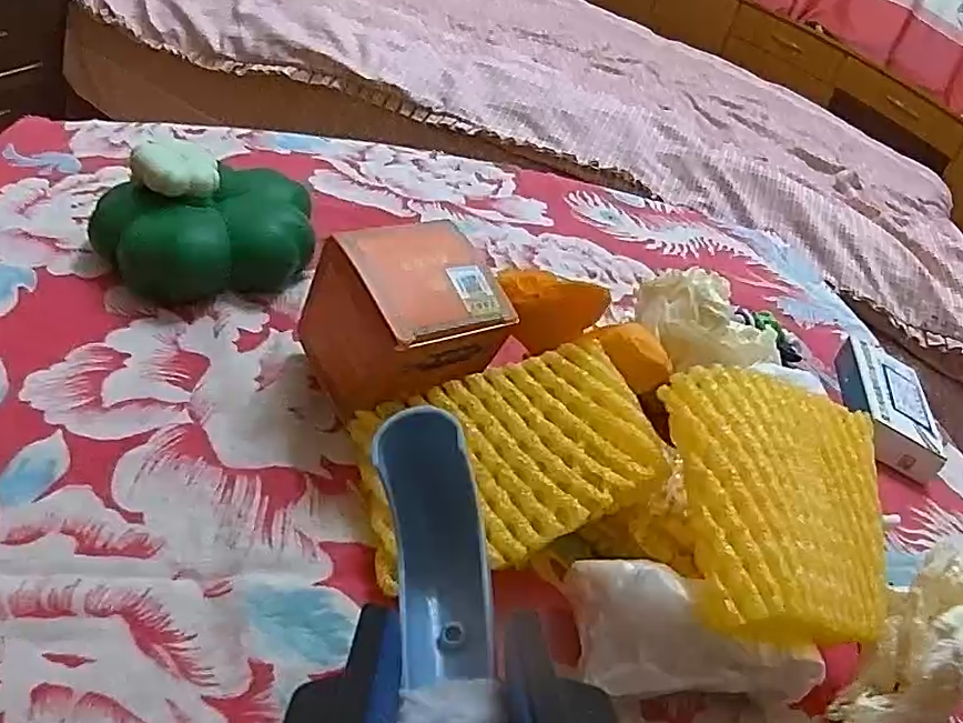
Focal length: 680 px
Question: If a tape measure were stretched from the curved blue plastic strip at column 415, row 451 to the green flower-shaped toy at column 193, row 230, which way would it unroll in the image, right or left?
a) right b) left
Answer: b) left

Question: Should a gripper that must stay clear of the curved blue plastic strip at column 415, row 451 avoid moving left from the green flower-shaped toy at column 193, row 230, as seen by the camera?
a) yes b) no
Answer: b) no

